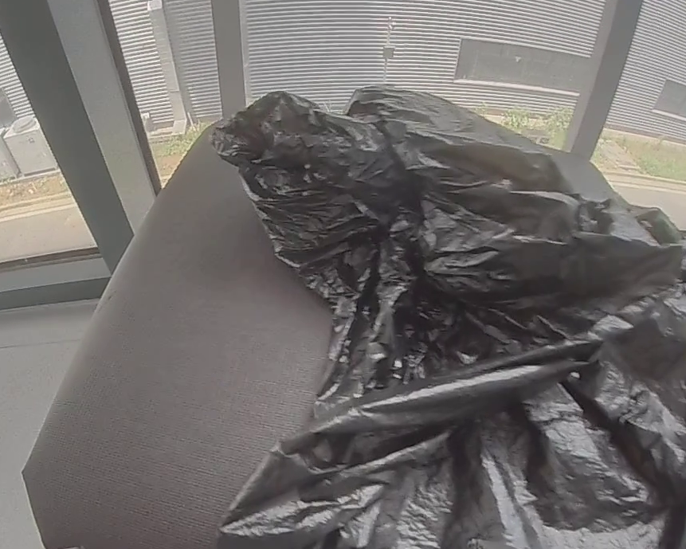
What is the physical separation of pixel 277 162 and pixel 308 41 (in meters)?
0.521

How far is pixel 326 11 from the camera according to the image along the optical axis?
59.5 centimetres

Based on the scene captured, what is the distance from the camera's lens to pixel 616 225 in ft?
0.488

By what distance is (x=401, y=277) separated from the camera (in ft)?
0.593

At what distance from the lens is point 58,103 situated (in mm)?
384

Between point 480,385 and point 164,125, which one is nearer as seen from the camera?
point 480,385

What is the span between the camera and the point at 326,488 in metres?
0.125

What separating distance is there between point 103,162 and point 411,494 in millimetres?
494

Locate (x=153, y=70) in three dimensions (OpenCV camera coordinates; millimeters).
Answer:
(-258, -305, 535)

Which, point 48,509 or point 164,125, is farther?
point 164,125

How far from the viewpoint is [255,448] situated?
0.159 metres

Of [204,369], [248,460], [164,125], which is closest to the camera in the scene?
[248,460]

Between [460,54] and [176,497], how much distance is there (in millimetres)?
708

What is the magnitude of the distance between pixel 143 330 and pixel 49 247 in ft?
2.408

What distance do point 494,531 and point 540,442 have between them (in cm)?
4.4

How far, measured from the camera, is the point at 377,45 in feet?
2.041

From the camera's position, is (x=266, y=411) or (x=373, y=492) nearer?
(x=373, y=492)

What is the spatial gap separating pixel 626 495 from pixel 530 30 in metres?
0.711

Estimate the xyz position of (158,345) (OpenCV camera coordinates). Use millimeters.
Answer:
(-92, 34, 191)

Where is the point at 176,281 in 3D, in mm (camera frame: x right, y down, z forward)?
(-94, 2, 223)

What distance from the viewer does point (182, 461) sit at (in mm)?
151

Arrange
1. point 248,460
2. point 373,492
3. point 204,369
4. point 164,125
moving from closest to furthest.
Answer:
point 373,492, point 248,460, point 204,369, point 164,125

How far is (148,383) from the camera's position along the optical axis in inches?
6.89
